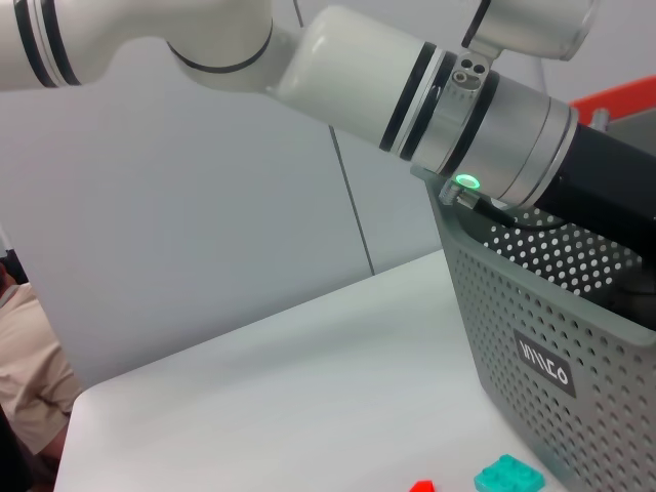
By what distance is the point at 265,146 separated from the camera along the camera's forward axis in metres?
0.721

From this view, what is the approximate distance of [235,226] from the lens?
0.741 meters

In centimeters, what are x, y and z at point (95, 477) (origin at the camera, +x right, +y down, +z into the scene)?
(-20.7, 19.8, 54.5)

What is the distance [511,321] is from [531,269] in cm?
17.4

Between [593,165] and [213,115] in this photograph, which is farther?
[213,115]

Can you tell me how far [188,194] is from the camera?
0.717 meters

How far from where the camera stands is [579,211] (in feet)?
1.130

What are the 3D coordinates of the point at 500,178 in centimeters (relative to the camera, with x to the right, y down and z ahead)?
(9.1, -3.9, 34.3)

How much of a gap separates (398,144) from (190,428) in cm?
36.4

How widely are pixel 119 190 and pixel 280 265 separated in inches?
8.12

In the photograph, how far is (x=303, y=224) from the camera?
761 millimetres

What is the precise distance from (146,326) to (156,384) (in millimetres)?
94

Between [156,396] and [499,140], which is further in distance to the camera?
[156,396]

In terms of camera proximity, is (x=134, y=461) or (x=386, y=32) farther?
(x=134, y=461)

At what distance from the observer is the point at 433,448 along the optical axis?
0.455 meters

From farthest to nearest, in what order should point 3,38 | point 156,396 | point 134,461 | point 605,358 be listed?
1. point 156,396
2. point 134,461
3. point 3,38
4. point 605,358

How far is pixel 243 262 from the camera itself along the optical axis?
0.756m

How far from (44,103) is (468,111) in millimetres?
503

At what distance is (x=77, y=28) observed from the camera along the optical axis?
0.322 metres

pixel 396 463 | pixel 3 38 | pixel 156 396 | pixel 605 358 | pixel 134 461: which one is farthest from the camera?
pixel 156 396

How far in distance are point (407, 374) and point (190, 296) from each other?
1.034ft

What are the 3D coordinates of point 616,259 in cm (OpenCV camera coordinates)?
(24.2, 0.8, 53.7)

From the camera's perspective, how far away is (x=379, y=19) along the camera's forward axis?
708 millimetres
